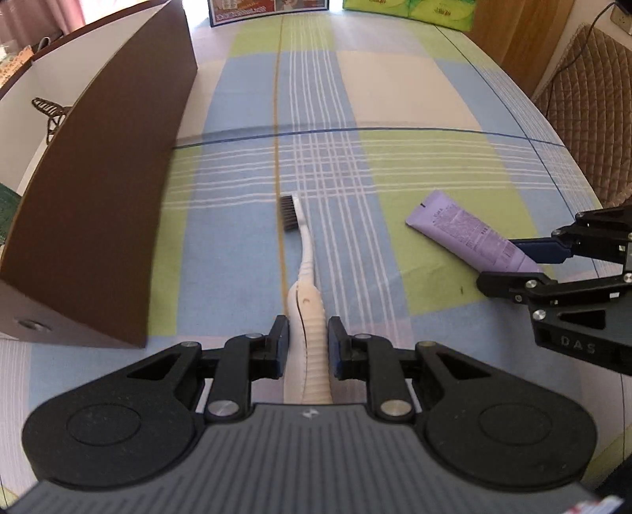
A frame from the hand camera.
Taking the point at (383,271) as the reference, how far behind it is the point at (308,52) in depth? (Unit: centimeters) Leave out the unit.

13.6

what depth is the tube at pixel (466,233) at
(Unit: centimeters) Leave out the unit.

18.1

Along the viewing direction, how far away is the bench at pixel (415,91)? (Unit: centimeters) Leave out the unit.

28.7

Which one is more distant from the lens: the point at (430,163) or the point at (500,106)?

point at (500,106)

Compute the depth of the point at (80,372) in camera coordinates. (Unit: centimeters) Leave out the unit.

14.5

